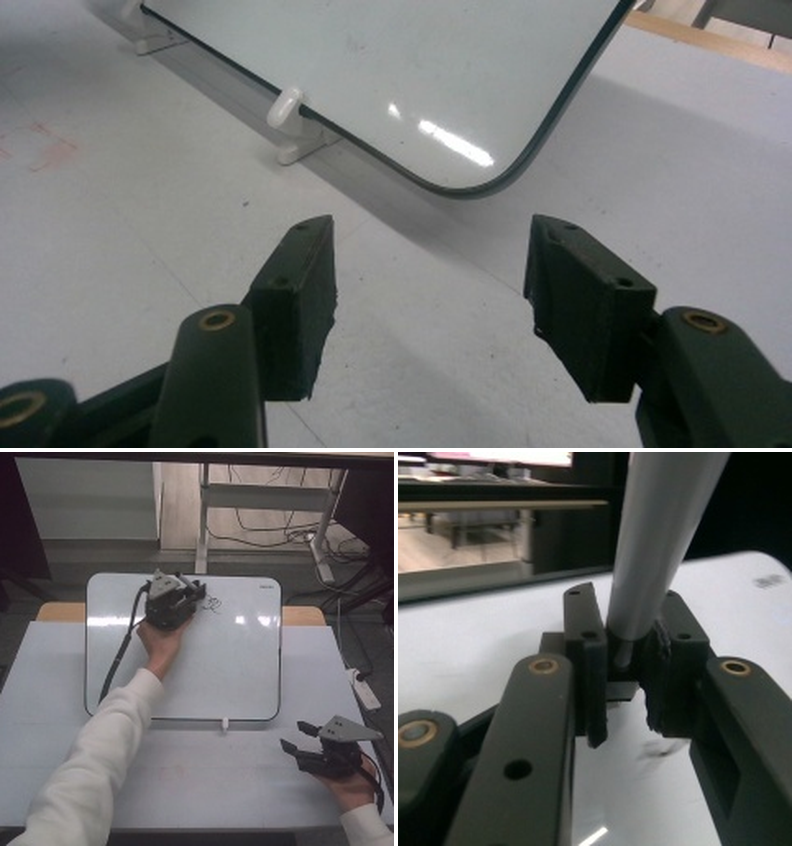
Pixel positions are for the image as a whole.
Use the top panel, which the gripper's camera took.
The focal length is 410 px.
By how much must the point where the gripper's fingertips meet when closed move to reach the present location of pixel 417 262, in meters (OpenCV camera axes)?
(0.001, 0.010, 0.066)

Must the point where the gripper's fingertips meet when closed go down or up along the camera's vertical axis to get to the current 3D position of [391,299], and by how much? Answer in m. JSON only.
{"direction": "down", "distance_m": 0.025}

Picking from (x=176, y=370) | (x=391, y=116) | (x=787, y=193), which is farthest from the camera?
(x=787, y=193)

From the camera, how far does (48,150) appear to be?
0.716ft

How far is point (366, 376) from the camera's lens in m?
0.145

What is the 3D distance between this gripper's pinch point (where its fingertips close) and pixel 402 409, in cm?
6.3

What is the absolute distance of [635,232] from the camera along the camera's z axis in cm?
19.4

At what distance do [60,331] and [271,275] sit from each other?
5.28 inches

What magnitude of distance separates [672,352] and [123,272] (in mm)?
190

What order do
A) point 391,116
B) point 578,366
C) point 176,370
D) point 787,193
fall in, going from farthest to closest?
point 787,193 > point 391,116 > point 578,366 > point 176,370

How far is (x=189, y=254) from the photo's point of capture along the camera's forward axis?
0.581 feet

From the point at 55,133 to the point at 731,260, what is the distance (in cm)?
35.6

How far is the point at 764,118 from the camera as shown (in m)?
0.259

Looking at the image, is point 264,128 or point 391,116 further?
point 264,128

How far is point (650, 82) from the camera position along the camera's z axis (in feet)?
0.931

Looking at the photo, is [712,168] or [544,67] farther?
[712,168]

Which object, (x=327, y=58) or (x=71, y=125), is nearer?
(x=327, y=58)

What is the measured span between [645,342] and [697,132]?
24.3 centimetres

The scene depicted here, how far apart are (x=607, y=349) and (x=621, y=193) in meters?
0.165

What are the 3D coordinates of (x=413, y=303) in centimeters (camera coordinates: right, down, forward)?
(0.7, 3.2, 16.5)

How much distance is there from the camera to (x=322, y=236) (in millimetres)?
91

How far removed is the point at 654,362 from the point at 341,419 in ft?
0.332

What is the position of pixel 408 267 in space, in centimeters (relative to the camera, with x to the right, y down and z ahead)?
(0.6, 1.9, 17.6)

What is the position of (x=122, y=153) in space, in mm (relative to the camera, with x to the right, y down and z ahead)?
(-148, -38, 219)

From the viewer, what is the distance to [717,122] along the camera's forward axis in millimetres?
255

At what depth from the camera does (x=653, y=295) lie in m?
0.069

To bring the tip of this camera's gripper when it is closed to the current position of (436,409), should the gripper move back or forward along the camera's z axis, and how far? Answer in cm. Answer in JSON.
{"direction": "forward", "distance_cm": 2.6}
